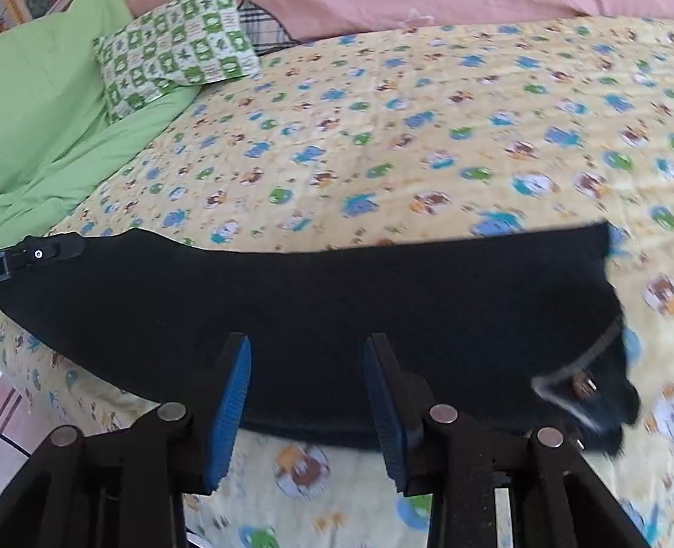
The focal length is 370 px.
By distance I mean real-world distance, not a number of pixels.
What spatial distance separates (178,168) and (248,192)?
0.571 feet

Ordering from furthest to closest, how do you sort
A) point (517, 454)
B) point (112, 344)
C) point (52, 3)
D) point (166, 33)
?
point (52, 3)
point (166, 33)
point (112, 344)
point (517, 454)

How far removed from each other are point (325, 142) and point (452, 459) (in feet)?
1.267

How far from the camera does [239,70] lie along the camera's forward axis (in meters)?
0.601

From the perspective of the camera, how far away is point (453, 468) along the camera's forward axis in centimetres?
6.5

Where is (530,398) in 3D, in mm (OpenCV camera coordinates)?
(83, 54, 136)

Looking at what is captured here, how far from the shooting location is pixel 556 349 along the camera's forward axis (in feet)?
0.475

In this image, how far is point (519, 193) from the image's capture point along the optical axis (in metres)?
0.246

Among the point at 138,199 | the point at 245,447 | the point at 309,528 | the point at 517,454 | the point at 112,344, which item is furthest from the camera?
the point at 138,199

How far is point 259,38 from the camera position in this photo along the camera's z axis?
593mm

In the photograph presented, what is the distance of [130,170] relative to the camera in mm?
550

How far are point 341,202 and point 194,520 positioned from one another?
0.894 feet

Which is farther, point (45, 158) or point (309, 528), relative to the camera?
point (45, 158)

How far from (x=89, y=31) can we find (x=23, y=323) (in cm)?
68.0

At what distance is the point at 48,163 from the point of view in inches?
22.99

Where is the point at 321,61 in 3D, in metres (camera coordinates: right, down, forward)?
(-0.020, -0.348, 0.537)

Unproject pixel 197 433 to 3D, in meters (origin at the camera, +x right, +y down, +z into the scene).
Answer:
(-0.030, 0.036, 0.072)

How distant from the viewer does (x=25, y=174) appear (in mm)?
557

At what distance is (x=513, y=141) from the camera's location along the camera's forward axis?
0.291 meters

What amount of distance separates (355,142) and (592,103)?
0.271 metres

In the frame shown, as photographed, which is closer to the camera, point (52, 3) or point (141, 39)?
point (141, 39)

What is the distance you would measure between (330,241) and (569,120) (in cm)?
26.3

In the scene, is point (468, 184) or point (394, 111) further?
point (394, 111)
